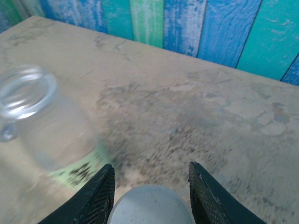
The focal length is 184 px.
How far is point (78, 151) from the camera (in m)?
0.310
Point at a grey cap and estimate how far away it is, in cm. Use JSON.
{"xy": [150, 205], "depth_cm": 8.0}
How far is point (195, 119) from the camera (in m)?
0.333
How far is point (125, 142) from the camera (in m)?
0.315
